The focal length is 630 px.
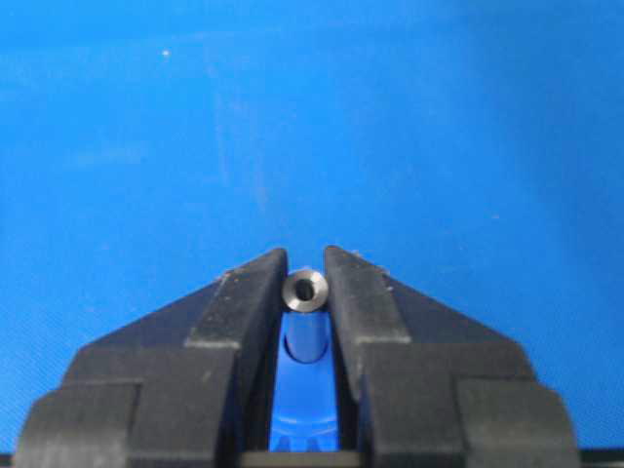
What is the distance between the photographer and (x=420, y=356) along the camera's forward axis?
83mm

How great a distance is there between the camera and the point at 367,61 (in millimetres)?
307

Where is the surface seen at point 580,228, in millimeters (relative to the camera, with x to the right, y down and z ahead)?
(114, -6, 265)

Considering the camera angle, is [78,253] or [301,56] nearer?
[78,253]

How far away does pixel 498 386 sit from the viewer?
7.6 centimetres

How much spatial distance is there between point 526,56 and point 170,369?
28.8cm

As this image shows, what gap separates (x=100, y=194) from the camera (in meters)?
0.261

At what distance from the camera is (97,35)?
1.005ft

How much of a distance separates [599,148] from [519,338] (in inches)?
4.18

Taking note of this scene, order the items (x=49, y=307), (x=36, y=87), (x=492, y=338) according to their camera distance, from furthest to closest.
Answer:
1. (x=36, y=87)
2. (x=49, y=307)
3. (x=492, y=338)

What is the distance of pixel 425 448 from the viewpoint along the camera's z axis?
6.8 centimetres

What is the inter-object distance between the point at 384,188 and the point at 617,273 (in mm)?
100

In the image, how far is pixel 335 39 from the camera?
0.313m

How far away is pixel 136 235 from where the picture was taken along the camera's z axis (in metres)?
0.252

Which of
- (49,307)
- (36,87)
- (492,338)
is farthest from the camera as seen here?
(36,87)

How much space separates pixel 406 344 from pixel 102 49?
0.265 meters

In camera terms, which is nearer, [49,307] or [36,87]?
[49,307]

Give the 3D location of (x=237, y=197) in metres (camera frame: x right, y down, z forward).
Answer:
(-0.029, -0.019, 0.264)

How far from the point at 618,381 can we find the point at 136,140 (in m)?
0.216

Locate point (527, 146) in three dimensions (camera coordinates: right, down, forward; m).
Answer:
(0.099, -0.043, 0.286)

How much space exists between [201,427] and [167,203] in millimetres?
199

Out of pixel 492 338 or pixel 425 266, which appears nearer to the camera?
pixel 492 338

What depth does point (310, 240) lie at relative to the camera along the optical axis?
25.5 cm
